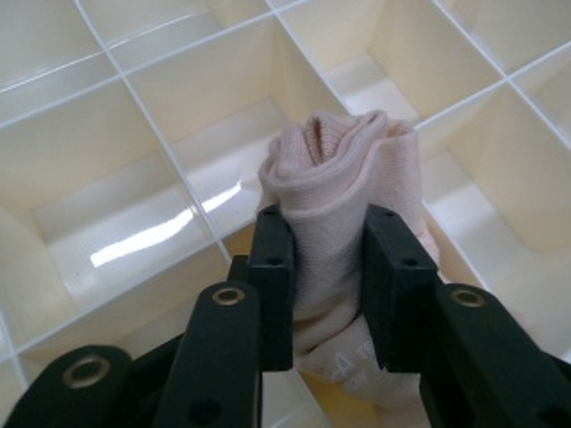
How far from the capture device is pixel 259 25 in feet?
0.45

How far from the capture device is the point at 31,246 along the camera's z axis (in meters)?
0.14

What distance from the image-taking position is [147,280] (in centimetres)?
10.4

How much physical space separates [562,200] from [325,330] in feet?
0.35

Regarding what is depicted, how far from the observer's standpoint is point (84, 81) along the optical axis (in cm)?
17.4

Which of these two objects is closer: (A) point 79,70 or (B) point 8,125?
(B) point 8,125

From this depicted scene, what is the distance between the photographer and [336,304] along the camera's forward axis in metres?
0.10

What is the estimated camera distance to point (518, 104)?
134 millimetres

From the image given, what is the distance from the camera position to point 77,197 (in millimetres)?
156

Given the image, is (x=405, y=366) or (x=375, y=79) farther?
(x=375, y=79)

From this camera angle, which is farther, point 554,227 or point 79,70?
point 79,70

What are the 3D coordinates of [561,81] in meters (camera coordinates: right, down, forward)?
(0.124, -0.060, 0.172)

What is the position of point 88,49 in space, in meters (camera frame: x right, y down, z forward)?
(-0.090, -0.075, 0.176)

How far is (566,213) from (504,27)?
0.329 feet

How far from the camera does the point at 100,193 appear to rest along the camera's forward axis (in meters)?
0.16

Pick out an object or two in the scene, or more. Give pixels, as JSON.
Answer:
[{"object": "rolled pink sock", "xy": [336, 179]}]

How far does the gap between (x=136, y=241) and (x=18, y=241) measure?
0.04m

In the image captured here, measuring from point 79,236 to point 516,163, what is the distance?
0.17 m
